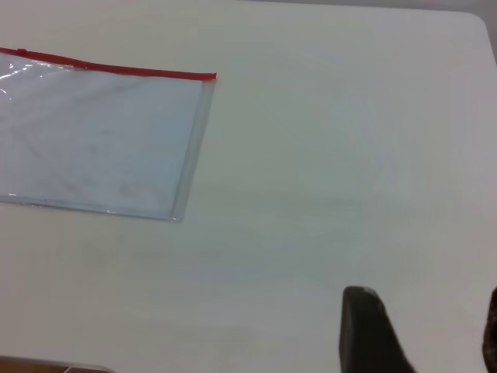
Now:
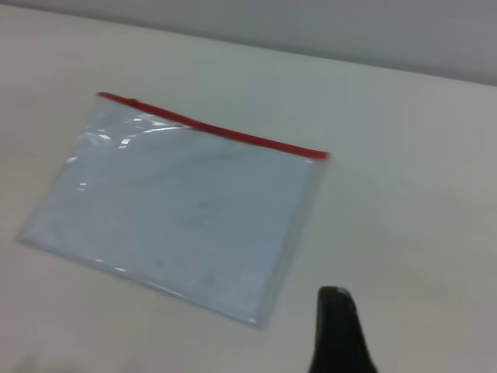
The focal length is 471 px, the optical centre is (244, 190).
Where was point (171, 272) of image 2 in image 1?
[86, 191]
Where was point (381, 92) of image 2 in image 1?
[252, 21]
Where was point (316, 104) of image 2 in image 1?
[197, 36]
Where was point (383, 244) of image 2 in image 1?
[271, 138]
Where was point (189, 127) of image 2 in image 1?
[79, 68]
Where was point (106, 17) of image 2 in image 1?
out of view
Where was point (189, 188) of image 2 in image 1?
[90, 120]
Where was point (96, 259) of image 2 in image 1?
[9, 193]
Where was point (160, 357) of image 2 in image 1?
[89, 260]
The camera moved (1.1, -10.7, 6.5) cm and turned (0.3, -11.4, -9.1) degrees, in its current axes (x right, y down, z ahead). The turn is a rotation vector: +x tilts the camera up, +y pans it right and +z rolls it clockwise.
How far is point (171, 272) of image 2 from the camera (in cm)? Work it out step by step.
Same point in image 1: (86, 191)
Lens distortion: small
Corrected for the turn = (86, 191) rotated by (-0.3, 11.4, 9.1) degrees = (186, 177)
Disparity in y = 177 - 272 = -95 px
Pixels from centre = 177 - 190 = -13 px
Depth = (focal length * move down - pixels from centre * move ahead) / disparity = (471 * (-10.7) - (-13) * 6.5) / (-95) = (-5039.7 - (-84.5)) / (-95) = -4955.2 / (-95) = 52.2 cm
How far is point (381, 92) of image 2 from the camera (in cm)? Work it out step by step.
Same point in image 1: (252, 21)
Lens distortion: small
Corrected for the turn = (252, 21) rotated by (-0.3, 11.4, 9.1) degrees = (374, 30)
Disparity in y = 30 - 92 = -62 px
Pixels from centre = 30 - 190 = -160 px
Depth = (focal length * move down - pixels from centre * move ahead) / disparity = (471 * (-10.7) - (-160) * 6.5) / (-62) = (-5039.7 - (-1040)) / (-62) = -3999.7 / (-62) = 64.5 cm
